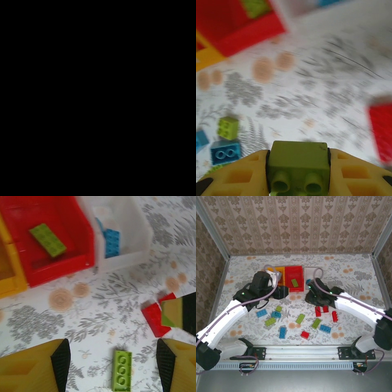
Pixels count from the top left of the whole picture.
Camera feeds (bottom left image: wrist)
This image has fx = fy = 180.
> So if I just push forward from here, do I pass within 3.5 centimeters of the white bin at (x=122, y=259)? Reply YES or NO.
NO
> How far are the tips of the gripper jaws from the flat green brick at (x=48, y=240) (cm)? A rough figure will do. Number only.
28
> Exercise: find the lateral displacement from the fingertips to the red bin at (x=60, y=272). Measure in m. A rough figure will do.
left: 0.09
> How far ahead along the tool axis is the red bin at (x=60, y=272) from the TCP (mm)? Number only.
205
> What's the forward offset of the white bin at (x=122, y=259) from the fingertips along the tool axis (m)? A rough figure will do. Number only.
0.26
